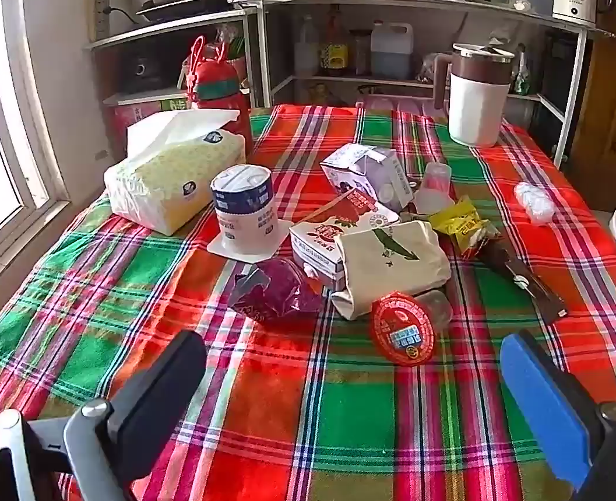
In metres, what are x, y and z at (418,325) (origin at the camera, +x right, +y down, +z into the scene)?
(0.060, 0.042, 0.188)

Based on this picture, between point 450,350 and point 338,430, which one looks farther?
point 450,350

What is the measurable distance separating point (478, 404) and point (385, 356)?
6.5cm

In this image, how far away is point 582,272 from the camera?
248mm

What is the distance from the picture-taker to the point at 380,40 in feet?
3.69

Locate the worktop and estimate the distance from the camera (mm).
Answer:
(356, 469), 159 mm

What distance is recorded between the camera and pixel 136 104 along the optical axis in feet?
4.01

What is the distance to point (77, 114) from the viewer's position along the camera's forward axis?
3.623 ft

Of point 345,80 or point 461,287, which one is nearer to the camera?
point 461,287

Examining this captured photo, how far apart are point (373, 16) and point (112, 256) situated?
129.4 cm

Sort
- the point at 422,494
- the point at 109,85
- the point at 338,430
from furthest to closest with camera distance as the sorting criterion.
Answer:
the point at 109,85, the point at 338,430, the point at 422,494

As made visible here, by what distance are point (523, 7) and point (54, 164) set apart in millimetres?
1684

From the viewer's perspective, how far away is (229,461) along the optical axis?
166mm

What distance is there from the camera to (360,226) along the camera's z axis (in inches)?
10.44

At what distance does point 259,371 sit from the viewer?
8.25 inches

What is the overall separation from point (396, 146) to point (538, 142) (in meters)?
1.13

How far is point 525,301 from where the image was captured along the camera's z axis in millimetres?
233

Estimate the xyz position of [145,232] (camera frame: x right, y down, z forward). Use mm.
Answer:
(-162, -16, 333)
